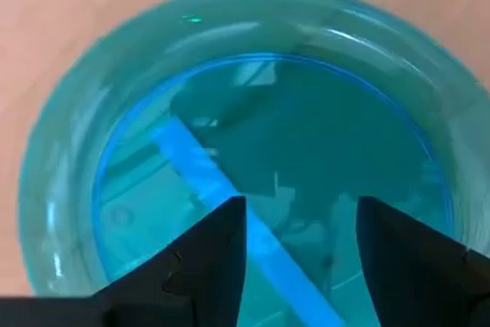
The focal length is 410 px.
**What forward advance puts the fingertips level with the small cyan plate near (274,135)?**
around 1 in

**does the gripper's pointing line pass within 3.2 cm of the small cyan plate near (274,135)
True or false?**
true

